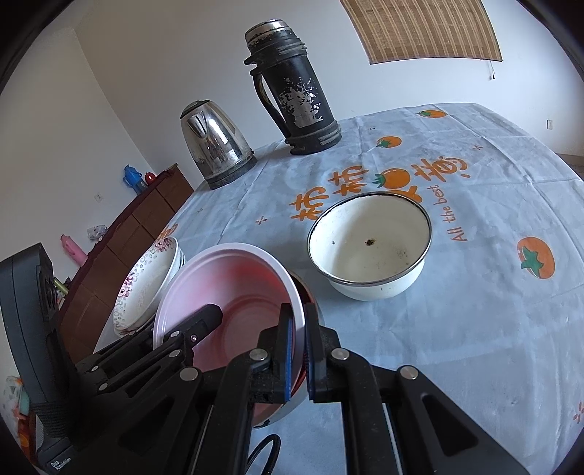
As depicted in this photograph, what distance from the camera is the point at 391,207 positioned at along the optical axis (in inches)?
7.67

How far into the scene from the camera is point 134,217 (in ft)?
5.438

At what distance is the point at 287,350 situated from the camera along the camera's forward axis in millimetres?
82

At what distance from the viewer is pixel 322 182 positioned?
35.2 centimetres

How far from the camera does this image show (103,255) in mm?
1348

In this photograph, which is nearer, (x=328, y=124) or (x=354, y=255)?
(x=354, y=255)

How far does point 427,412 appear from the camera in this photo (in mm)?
50

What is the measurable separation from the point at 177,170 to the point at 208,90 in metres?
1.001

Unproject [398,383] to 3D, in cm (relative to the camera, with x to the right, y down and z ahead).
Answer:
(3.7, 4.7, 6.3)

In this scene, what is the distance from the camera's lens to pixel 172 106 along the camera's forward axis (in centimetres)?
157.9

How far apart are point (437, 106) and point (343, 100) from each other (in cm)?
115.4

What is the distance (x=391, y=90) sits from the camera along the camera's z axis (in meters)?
1.197

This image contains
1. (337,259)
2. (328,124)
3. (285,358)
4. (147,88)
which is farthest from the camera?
(147,88)

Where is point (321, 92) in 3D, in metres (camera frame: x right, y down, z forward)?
(0.058, -0.341, 0.392)

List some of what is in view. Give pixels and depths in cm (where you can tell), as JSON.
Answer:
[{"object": "pink-and-white plastic bowl", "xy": [234, 281], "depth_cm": 16.0}, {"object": "dark red bowl", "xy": [306, 294]}, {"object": "worn black thermos", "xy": [292, 87], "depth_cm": 36.4}, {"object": "steel kettle", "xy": [215, 147], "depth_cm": 51.0}, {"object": "white enamel bowl", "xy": [368, 249], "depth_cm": 22.2}]

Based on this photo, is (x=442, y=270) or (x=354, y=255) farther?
(x=354, y=255)

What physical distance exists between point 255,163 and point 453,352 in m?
0.601

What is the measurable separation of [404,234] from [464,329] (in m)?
0.104
